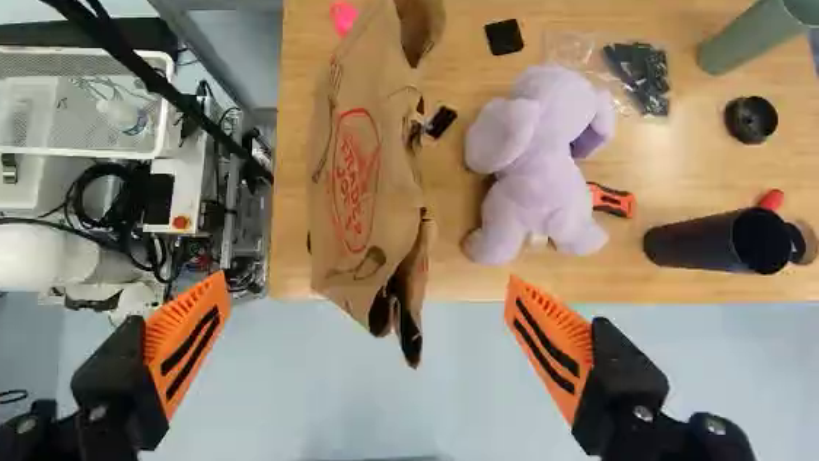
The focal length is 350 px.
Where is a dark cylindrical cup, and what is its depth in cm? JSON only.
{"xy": [711, 244], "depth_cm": 46.4}
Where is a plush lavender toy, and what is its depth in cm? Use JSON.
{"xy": [544, 158], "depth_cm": 49.9}
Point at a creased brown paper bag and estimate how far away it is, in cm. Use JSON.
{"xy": [362, 137], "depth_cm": 43.5}
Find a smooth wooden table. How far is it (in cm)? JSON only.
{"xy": [682, 158], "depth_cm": 62.1}
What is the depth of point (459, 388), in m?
1.210
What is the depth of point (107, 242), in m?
0.745
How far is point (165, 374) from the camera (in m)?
0.124
